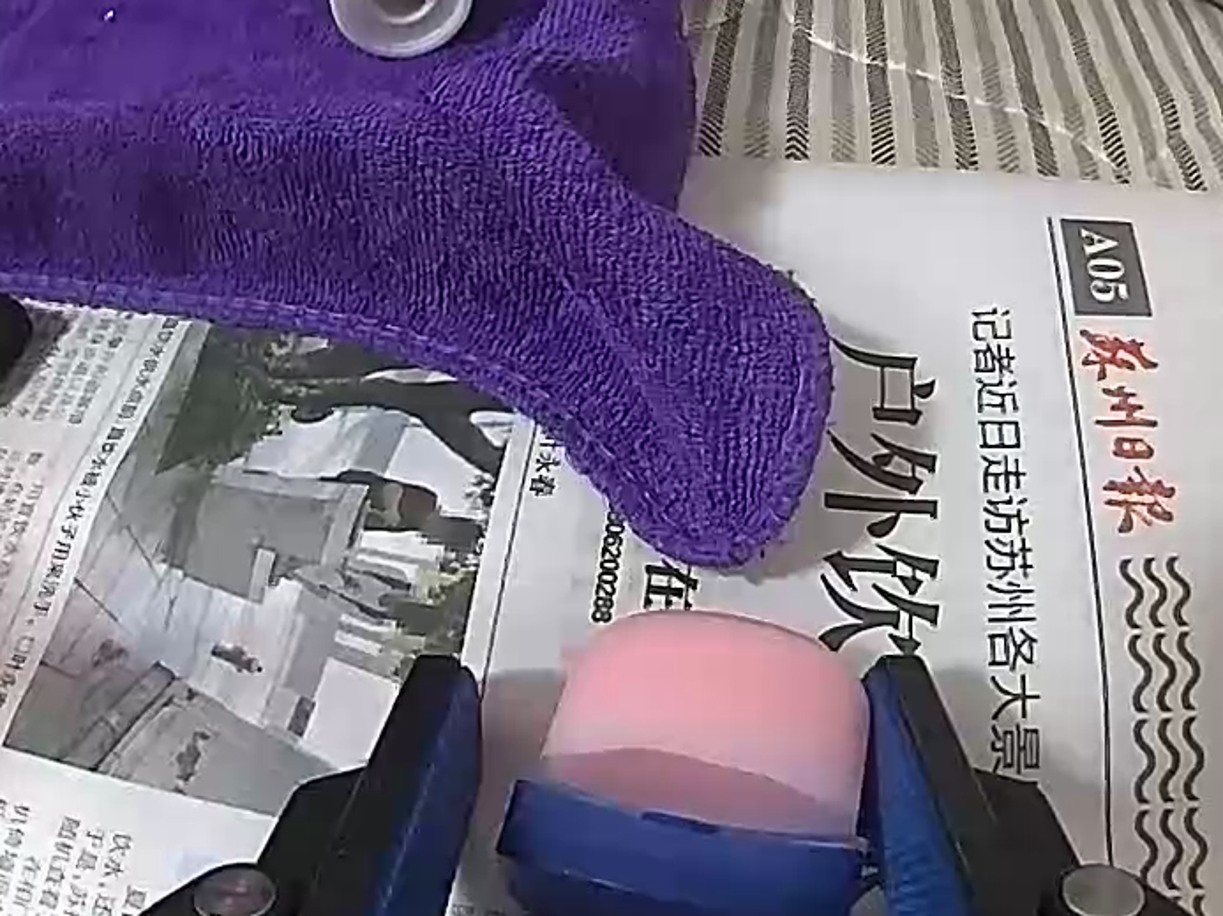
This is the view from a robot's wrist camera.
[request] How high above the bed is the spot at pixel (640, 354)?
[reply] Its height is 0.022 m.
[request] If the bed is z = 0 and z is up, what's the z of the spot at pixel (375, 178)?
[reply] It's 0.031 m up.
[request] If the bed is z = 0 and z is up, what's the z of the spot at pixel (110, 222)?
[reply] It's 0.020 m up.
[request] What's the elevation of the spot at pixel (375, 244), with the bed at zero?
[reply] It's 0.020 m up.
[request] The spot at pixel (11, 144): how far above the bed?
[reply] Its height is 0.033 m.
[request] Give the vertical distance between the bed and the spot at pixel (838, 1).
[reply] Its height is 0.000 m.
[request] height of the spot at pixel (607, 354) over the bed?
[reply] Its height is 0.020 m.
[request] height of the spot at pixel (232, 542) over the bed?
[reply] Its height is 0.000 m.
